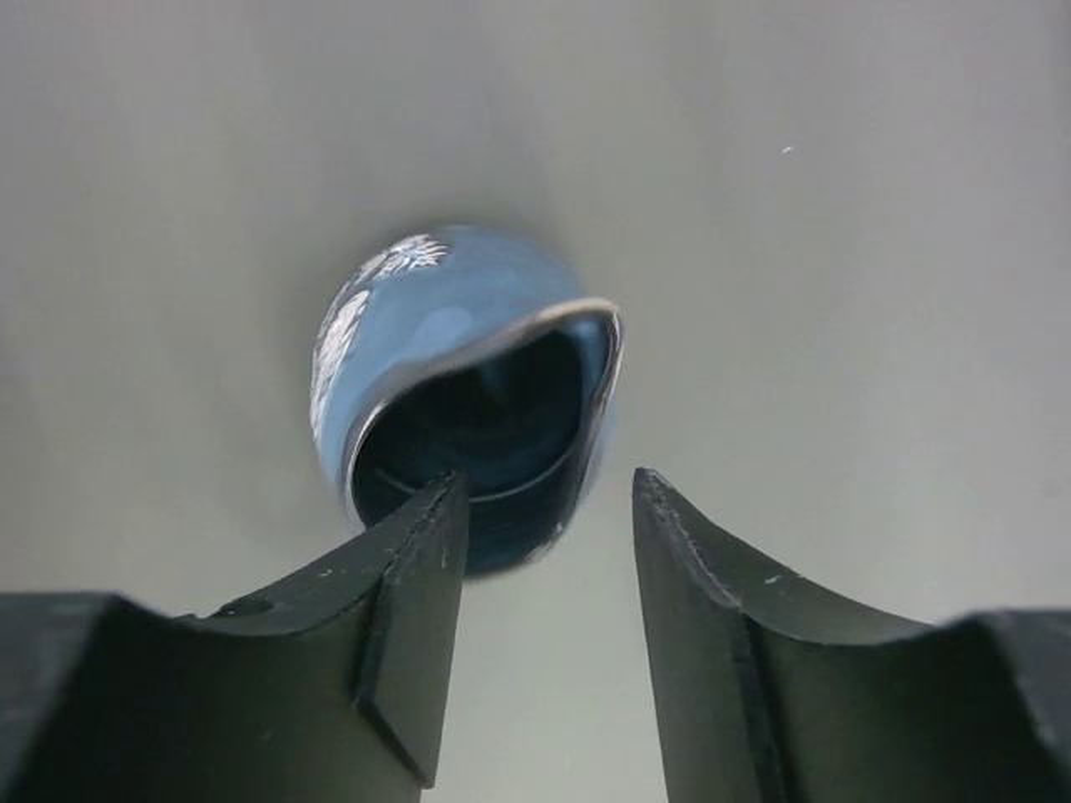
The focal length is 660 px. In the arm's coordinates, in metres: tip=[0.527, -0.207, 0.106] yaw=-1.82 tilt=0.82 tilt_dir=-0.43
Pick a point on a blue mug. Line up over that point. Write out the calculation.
Blue mug: pixel (466, 358)
Going straight down, the gripper lands at: (532, 469)
Offset right in the image ≈ -0.018 m
Offset up in the image ≈ 0.029 m
Image right, in the arm's axes = (cos(yaw), sin(yaw)) = (cos(-1.82), sin(-1.82)) = (-0.247, -0.969)
Image up, in the arm's axes = (-sin(yaw), cos(yaw)) = (0.969, -0.247)
Move = offset right × image right + offset up × image up = -0.018 × (-0.247, -0.969) + 0.029 × (0.969, -0.247) = (0.033, 0.010) m
Target = tip + move = (0.527, -0.207) + (0.033, 0.010) = (0.560, -0.197) m
Length of the move = √(0.033² + 0.010²) = 0.034 m
Already lined up (within 0.02 m)? 0.034 ≥ 0.02, so no
